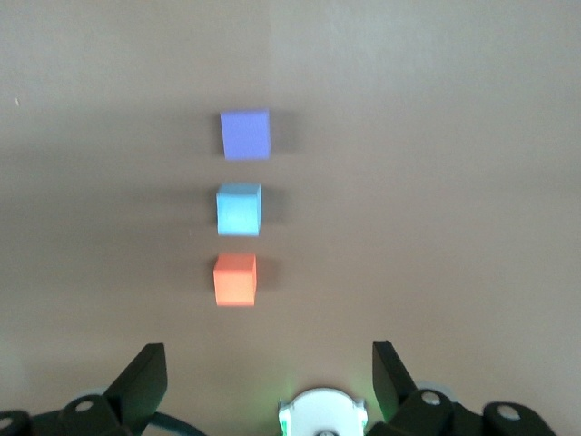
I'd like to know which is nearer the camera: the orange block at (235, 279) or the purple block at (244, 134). Looks like the purple block.
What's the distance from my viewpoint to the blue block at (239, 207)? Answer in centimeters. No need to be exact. About 50 centimeters from the camera.
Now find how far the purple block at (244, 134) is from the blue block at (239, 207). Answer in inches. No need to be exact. About 4 inches apart.
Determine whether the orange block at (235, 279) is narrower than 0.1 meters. yes
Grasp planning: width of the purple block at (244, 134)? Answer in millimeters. Roughly 65 millimeters.
